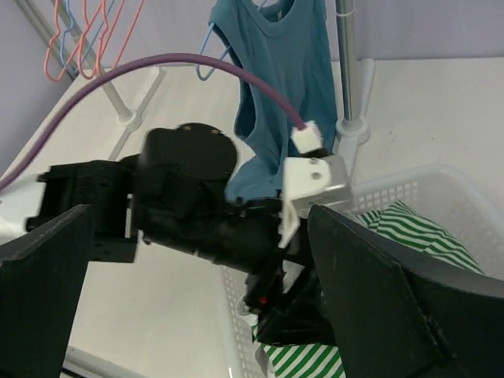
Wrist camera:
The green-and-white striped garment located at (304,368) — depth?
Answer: ~37.9 cm
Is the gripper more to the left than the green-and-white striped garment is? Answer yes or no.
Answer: Yes
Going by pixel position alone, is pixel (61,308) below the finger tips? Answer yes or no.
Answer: Yes
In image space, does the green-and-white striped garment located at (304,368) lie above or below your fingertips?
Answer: Below
